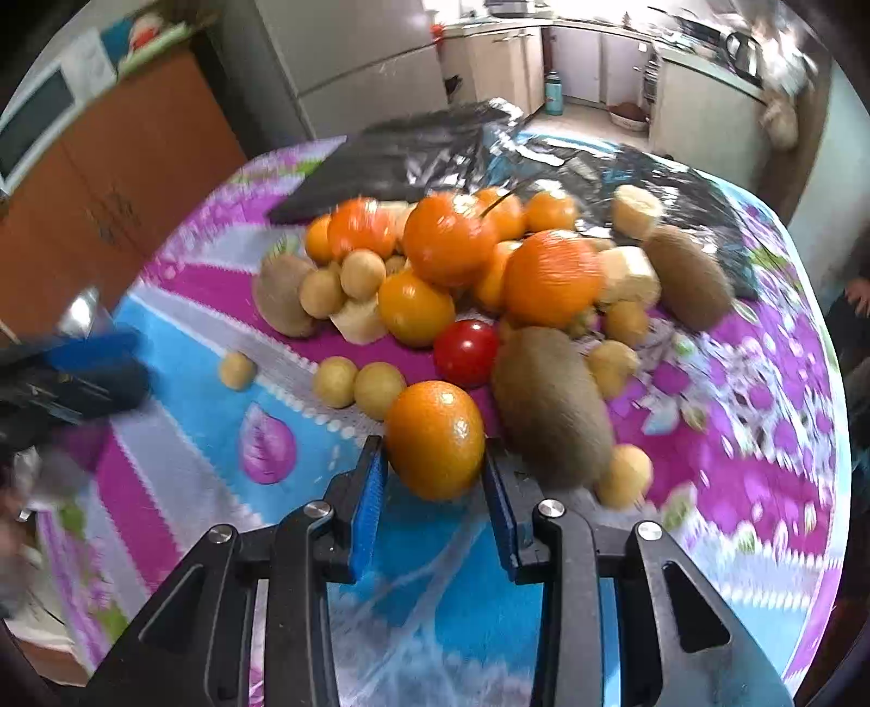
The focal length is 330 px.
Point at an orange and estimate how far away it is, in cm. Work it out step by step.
Pixel: (433, 426)
Opposite edges: (434, 380), (434, 500)
Apparent size = 500 - 380 = 120 px
Real size ≈ 4.1 cm
Depth = focal length * real size / apparent size = 330 * 4.1 / 120 = 11.3 cm
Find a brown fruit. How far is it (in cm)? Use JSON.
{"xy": [551, 406], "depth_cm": 10.8}
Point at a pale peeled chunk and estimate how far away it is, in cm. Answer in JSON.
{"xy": [635, 214], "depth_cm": 17.2}
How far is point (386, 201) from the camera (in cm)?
22.8
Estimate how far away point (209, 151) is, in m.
0.619
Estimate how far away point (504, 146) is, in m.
0.225
